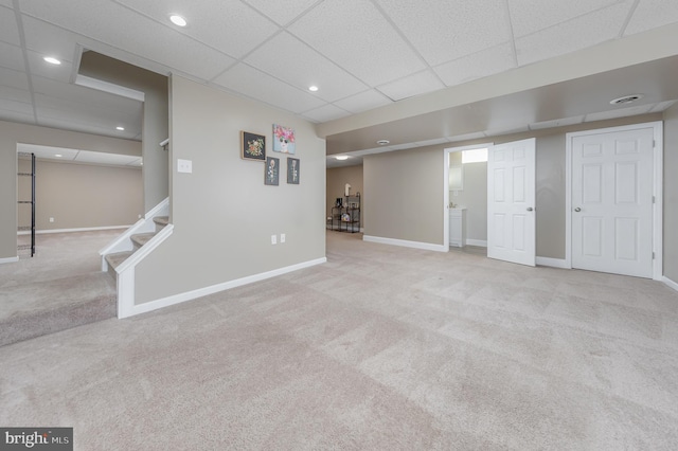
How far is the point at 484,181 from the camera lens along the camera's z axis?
21.6ft

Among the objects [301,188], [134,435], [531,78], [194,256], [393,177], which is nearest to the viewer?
[134,435]

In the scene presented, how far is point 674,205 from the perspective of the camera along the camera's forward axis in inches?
129

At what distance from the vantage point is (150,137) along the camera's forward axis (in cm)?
359

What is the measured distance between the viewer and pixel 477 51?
2268 millimetres

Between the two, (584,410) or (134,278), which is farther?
(134,278)

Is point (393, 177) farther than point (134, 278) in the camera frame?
Yes

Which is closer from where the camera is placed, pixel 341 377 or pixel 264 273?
pixel 341 377

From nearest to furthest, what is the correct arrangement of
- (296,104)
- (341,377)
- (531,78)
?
(341,377), (531,78), (296,104)

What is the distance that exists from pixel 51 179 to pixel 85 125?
508 centimetres

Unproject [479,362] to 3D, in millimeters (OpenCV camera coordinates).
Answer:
(970, 948, 1800)

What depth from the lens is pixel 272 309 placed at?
8.80 ft

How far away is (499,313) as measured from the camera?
102 inches

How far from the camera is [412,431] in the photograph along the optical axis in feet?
4.10

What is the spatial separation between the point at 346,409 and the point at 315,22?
8.39ft

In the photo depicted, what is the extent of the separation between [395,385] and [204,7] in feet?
9.08

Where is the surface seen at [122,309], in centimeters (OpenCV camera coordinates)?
(-205, 80, 246)

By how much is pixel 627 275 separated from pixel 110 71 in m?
7.38

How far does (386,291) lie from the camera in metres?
3.23

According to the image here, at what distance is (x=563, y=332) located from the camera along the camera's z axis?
7.22ft

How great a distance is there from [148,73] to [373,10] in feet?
9.02

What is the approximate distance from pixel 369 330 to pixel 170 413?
145 centimetres

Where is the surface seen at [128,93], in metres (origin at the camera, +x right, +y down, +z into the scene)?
(-2.74, -1.72, 3.40)
